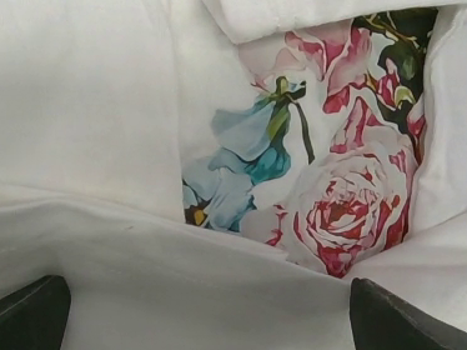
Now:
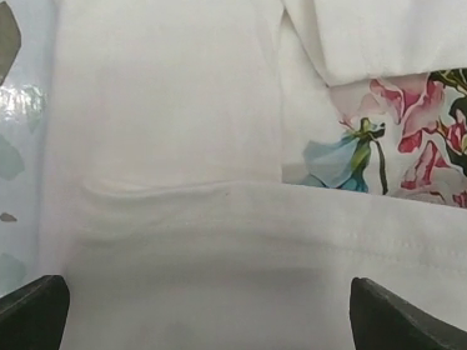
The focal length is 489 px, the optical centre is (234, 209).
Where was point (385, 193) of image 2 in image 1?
[311, 161]
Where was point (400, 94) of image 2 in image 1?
[321, 46]
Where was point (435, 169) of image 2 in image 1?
[366, 128]
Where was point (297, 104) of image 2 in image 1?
[201, 68]
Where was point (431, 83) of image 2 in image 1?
[355, 30]
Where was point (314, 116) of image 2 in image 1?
[222, 81]
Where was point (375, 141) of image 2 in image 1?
[294, 103]
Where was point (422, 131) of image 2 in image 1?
[349, 87]
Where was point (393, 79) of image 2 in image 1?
[310, 30]
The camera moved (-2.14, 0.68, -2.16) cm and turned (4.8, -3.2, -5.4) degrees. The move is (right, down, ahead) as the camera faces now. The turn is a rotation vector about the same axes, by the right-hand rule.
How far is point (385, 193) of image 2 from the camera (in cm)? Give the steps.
Same point in image 1: (311, 161)
Lens distortion: small
With the camera's turn undone = (311, 161) rotated by (-4.8, 3.2, 5.4) degrees = (341, 211)
Shift in x = 341 − 385 = -44 px
Pixels from centre = 341 − 234 = 107 px
Depth = (focal length × move right − pixels from centre × move ahead) ÷ shift = (489 × (-2.14) − 107 × (-2.16)) ÷ (-44) = (-1046.46 − (-231.12)) ÷ (-44) = -815.34 ÷ (-44) = 18.5 cm
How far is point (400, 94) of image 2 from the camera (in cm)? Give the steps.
Same point in image 1: (321, 46)
Lens distortion: small
With the camera's turn undone = (321, 46) rotated by (-4.8, 3.2, 5.4) degrees = (360, 99)
Shift in x = 360 − 400 = -40 px
Pixels from centre = 360 − 234 = 126 px
Depth = (focal length × move right − pixels from centre × move ahead) ÷ shift = (489 × (-2.14) − 126 × (-2.16)) ÷ (-40) = (-1046.46 − (-272.16)) ÷ (-40) = -774.3 ÷ (-40) = 19.4 cm
